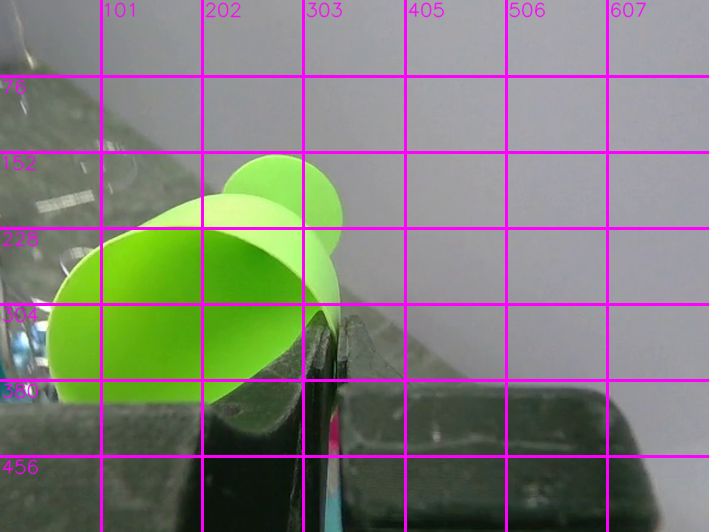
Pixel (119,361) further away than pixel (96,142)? no
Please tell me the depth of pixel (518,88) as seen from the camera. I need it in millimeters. 455 mm
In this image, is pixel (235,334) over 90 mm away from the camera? yes
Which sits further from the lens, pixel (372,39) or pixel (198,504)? pixel (372,39)
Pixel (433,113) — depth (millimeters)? 519 mm
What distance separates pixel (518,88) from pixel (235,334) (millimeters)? 393 mm
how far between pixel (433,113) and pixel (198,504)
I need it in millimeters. 531 mm
